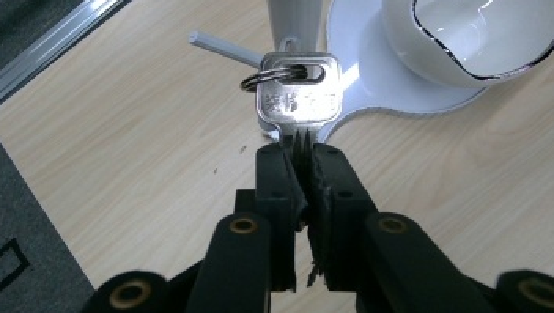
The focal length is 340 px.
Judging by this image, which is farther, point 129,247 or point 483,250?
point 129,247

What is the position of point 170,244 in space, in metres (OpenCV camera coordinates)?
(-0.100, 0.083, 0.322)

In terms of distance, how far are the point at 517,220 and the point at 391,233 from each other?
0.299 m

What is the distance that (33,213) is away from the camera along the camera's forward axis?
44.54 inches

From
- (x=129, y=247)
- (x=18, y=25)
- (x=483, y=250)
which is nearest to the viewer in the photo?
(x=483, y=250)

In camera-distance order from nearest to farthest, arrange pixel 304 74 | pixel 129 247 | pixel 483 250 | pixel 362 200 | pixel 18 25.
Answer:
pixel 362 200 → pixel 304 74 → pixel 483 250 → pixel 129 247 → pixel 18 25

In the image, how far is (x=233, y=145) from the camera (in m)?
0.330

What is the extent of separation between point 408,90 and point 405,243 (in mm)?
271

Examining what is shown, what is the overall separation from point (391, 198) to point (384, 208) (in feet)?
0.034

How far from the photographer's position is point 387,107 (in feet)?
1.019

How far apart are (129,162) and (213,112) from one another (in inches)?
3.84

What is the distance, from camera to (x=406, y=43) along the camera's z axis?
0.836 ft

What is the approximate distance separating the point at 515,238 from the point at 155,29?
39.8 centimetres

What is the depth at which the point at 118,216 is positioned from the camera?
331 millimetres

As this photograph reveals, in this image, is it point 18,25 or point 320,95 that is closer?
point 320,95

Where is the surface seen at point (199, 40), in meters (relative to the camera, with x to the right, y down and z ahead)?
(-0.039, -0.058, 0.168)

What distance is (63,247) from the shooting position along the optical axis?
3.625 ft

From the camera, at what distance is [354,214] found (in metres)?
0.079

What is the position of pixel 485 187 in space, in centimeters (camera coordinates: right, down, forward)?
(18.5, 2.8, 30.7)

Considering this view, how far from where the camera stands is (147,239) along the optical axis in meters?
0.325

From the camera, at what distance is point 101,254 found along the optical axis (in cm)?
32.7

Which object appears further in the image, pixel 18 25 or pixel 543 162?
pixel 18 25

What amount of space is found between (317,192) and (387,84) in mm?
247
